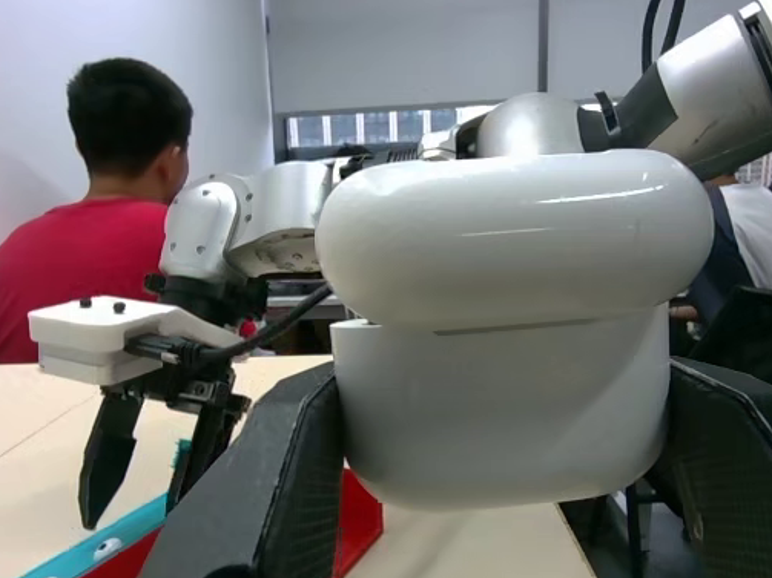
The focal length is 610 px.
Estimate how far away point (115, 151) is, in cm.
89.2
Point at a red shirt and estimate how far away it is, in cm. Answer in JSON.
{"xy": [94, 224], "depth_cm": 90.3}
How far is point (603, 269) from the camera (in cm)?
7.4
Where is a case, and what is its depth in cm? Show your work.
Location: (513, 322)
Edge pixels: (510, 158), (529, 504)
Size in the image = √((529 - 510)² + (504 - 158)²) = 347 px
Real size ≈ 4.9 cm
Depth = focal length × real size / size in the image = 610 × 4.9 / 347 = 8.6 cm
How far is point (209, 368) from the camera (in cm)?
27.5
